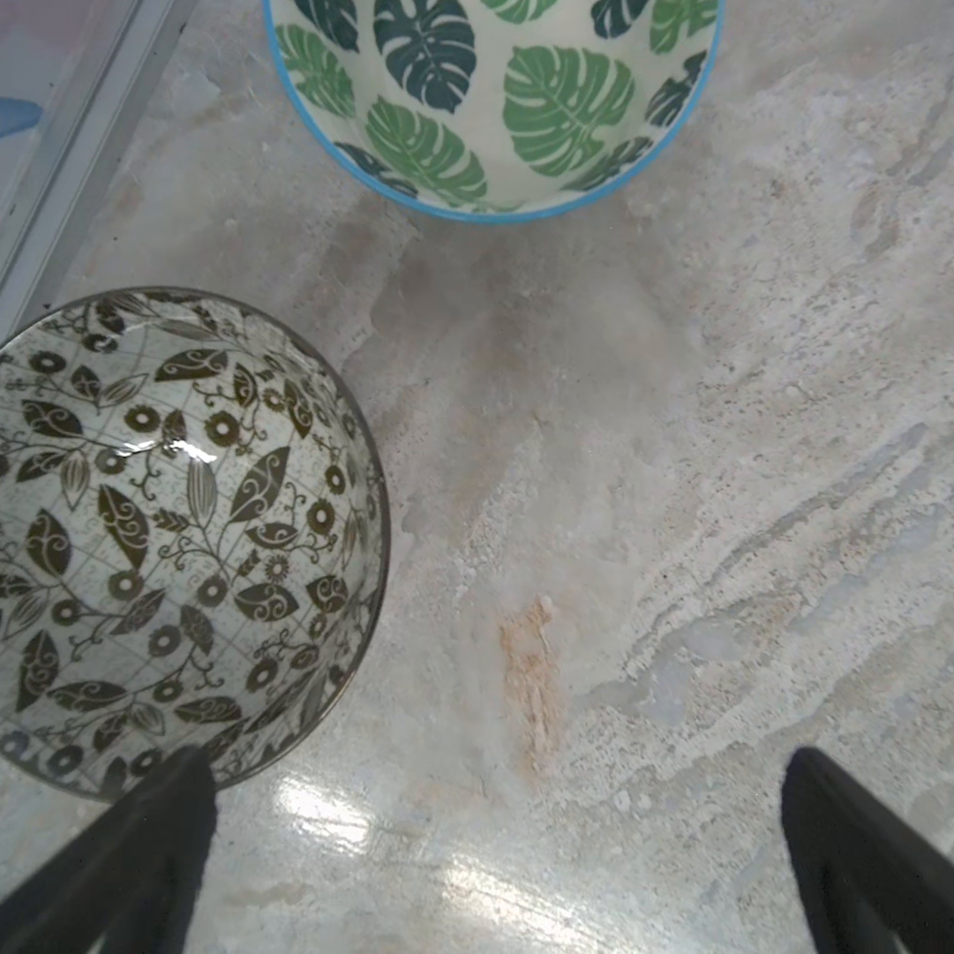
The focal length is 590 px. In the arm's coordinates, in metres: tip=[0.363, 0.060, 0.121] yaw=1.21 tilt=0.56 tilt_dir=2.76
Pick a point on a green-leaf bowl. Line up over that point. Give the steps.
Green-leaf bowl: at (497, 33)
Spot straight below the gripper: (496, 628)
Offset right in the image ≈ 0.002 m
Offset up in the image ≈ 0.189 m
Image right, in the arm's axes = (cos(yaw), sin(yaw)) = (cos(1.21), sin(1.21)) = (0.353, 0.936)
Image up, in the arm's axes = (-sin(yaw), cos(yaw)) = (-0.936, 0.353)
Move = offset right × image right + offset up × image up = 0.002 × (0.353, 0.936) + 0.189 × (-0.936, 0.353) = (-0.176, 0.069) m
Goal = tip + move = (0.363, 0.060) + (-0.176, 0.069) = (0.187, 0.129) m
Length of the move = √((-0.176)² + 0.069²) = 0.189 m
Lined up before the move (within 0.02 m)? 0.189 ≥ 0.02, so no
